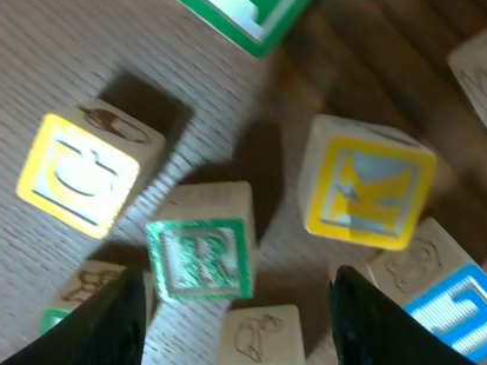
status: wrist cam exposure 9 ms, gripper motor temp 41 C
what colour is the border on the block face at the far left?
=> Yellow
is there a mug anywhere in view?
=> No, no mug.
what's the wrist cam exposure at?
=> 9 ms
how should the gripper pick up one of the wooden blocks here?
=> Centre the fingers over one block, line them up with two opposite side faces and close gently so its neighbours don't get bumped.
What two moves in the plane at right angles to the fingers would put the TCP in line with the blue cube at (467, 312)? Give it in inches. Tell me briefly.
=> 2.8 inches right and 0.8 inches down, then it's aligned.
